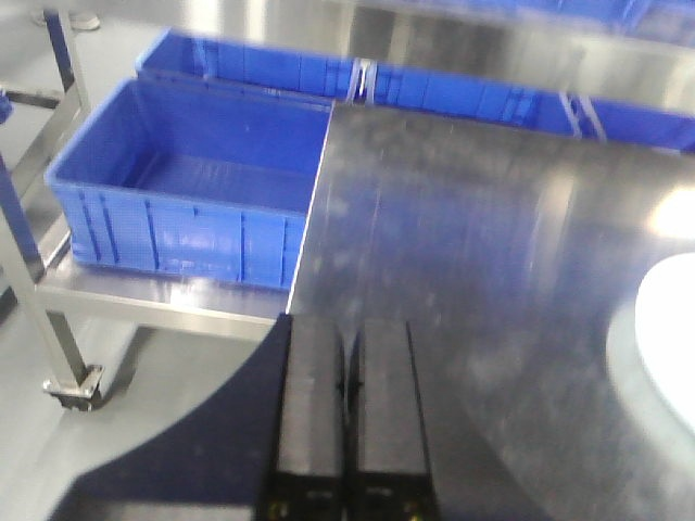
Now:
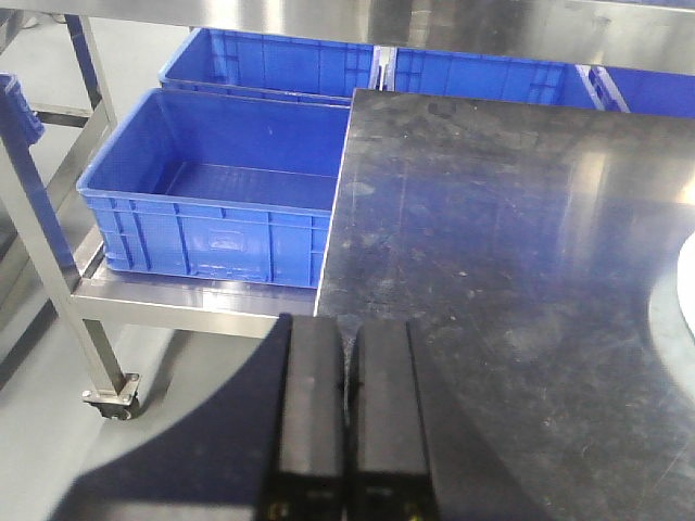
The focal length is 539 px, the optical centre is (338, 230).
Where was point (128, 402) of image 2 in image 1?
[90, 393]
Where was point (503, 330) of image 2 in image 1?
[467, 357]
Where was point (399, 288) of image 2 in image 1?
[367, 308]
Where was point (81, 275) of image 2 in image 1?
[46, 266]
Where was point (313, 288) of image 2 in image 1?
[284, 289]
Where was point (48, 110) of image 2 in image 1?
[18, 89]
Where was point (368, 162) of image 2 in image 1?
[343, 179]
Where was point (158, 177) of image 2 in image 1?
[129, 168]
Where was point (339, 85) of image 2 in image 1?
[320, 83]
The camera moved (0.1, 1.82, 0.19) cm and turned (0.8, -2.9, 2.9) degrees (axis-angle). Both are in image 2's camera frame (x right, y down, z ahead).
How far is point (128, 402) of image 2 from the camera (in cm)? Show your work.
Same point in image 1: (90, 393)
Lens distortion: small
With the camera's turn undone = (90, 393) rotated by (-0.8, 2.9, -2.9) degrees = (130, 409)
Shift in y = 409 − 402 = 7 px, too small to triangulate
Depth ≈ 109.1 cm
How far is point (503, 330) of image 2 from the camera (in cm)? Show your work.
Same point in image 1: (467, 357)
Lens distortion: small
With the camera's turn undone = (467, 357) rotated by (-0.8, 2.9, -2.9) degrees = (503, 359)
Shift in y = 359 − 330 = 29 px
Pixels from centre = 359 − 230 = 129 px
Depth = (focal length × move down − pixels from centre × move ahead) / shift = (539 × 1.82 − 129 × 0.19) / 29 = (980.98 − 24.51) / 29 = 956.47 / 29 = 33.0 cm
